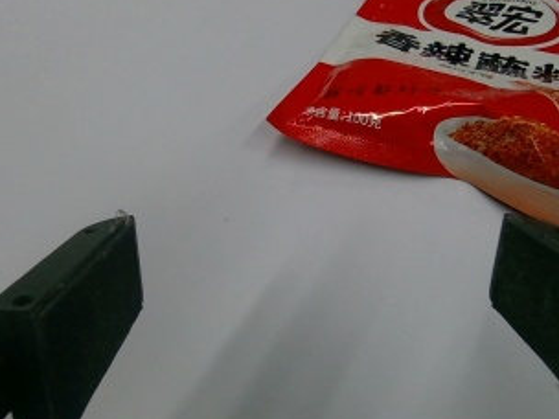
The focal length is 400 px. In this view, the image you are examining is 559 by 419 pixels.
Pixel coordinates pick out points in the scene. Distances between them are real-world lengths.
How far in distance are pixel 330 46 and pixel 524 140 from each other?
12.8cm

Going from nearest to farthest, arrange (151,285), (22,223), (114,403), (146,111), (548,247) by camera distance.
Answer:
(548,247) → (114,403) → (151,285) → (22,223) → (146,111)

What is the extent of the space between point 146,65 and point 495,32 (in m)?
0.21

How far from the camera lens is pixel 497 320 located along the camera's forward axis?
14.4 centimetres

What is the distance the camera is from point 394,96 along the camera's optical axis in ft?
0.59

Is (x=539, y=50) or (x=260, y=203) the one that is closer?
(x=260, y=203)

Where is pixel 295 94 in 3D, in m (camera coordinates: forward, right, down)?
(0.201, 0.008, -0.058)

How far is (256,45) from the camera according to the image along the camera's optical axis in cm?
24.6

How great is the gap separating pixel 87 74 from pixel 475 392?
25.3 cm

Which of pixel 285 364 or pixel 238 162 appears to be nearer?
pixel 285 364

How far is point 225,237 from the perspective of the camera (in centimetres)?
16.9

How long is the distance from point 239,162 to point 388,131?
0.230 feet

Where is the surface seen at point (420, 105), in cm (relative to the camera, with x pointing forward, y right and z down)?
(17.4, 6.1, -4.5)

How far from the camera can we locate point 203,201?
180 mm

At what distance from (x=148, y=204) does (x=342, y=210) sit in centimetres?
8.8

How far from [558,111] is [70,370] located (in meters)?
0.20

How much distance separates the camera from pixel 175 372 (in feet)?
0.45

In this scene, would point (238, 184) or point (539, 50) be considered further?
point (539, 50)

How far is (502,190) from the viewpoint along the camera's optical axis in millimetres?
168

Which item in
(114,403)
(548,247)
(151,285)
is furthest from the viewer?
(151,285)

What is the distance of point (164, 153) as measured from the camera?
0.20 m

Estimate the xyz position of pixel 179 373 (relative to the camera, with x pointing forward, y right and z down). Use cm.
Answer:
(13.8, -3.5, 5.7)

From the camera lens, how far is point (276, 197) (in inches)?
7.07
